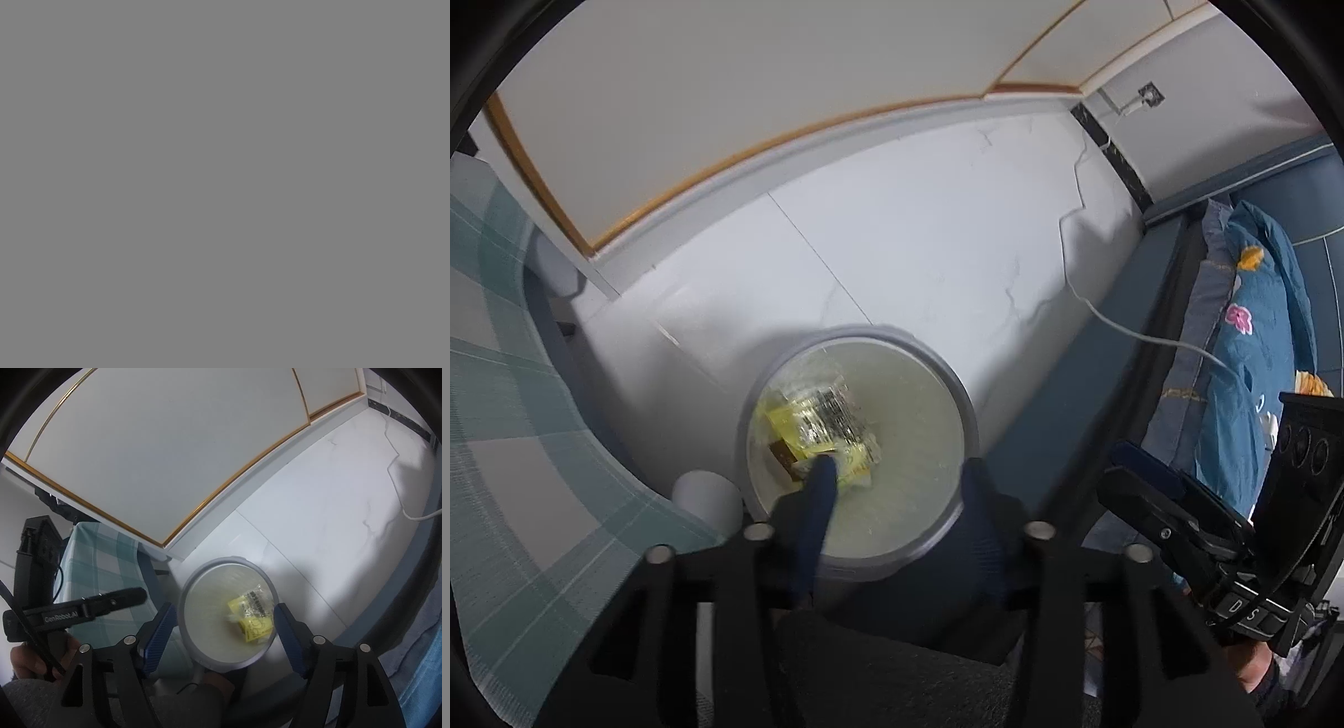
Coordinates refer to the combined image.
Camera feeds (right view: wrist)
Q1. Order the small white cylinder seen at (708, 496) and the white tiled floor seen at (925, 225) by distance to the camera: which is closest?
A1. small white cylinder

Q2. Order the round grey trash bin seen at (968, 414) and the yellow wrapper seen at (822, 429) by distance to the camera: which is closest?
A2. round grey trash bin

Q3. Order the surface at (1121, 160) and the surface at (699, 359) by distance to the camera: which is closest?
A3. surface at (699, 359)

